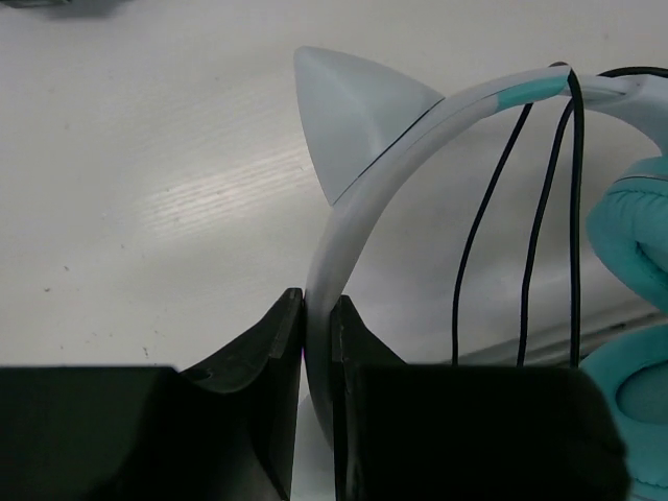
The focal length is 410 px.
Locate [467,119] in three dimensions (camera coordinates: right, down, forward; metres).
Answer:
(0.038, -0.038, 0.116)

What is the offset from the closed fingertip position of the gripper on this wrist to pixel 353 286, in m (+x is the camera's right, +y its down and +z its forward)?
(0.021, 0.008, 0.171)

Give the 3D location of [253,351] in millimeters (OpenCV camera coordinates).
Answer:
(-18, 21, 90)

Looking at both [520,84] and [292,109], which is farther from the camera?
[292,109]

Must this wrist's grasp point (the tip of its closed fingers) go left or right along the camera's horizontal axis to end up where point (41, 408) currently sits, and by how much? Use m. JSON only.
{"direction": "left", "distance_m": 0.017}

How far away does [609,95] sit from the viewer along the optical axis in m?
0.126

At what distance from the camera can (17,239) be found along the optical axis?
1.049 feet

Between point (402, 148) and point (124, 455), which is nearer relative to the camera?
point (124, 455)

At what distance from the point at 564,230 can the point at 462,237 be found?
2.98 inches

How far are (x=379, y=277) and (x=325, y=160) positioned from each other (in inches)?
7.73

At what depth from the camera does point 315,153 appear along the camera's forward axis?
0.136m

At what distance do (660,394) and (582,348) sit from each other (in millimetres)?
195

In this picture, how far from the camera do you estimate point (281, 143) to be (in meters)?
0.301

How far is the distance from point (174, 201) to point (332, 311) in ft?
0.753

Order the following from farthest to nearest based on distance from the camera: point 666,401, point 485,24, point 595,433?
1. point 485,24
2. point 666,401
3. point 595,433

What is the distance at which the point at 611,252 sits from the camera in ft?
0.515

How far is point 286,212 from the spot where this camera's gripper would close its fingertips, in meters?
0.171

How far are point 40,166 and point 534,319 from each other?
1.312 ft

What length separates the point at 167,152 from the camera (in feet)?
0.997

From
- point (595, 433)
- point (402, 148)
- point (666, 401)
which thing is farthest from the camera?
point (666, 401)

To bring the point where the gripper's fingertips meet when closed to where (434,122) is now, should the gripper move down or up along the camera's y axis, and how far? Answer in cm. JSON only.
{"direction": "up", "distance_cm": 5.3}

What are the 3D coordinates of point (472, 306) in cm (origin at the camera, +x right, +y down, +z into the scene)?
(10.8, 4.1, 32.1)

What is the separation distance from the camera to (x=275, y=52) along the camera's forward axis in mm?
288

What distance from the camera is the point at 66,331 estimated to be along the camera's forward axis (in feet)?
1.097

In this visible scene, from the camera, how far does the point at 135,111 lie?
29.8cm

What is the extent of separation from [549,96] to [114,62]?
0.968 feet

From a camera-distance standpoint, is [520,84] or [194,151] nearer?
[520,84]
